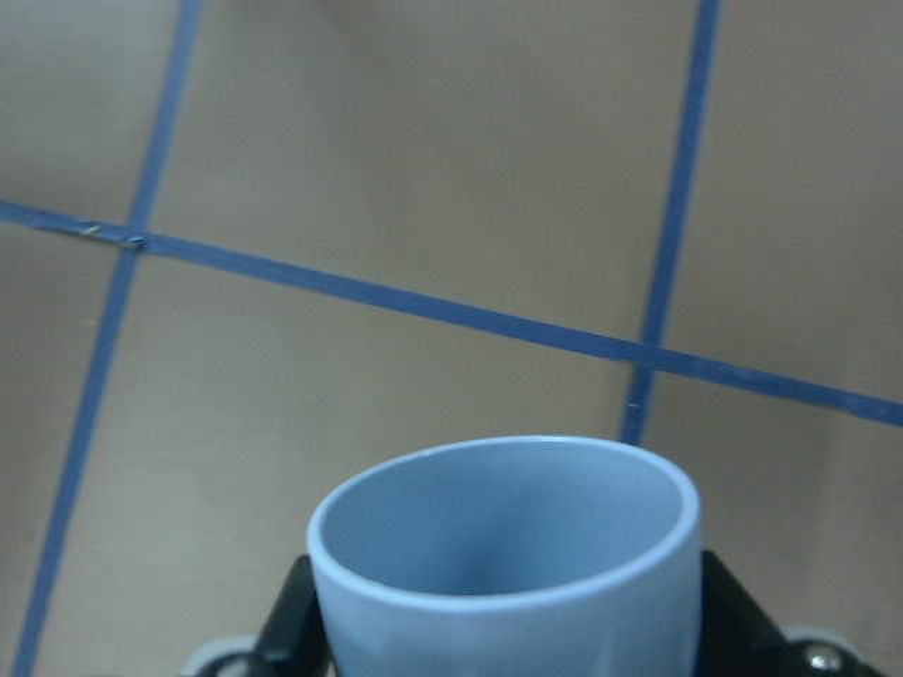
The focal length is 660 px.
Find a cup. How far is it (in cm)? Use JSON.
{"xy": [534, 556], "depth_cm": 17.3}
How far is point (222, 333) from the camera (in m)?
0.306
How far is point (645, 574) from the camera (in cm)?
11.9
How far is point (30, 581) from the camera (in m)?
0.304
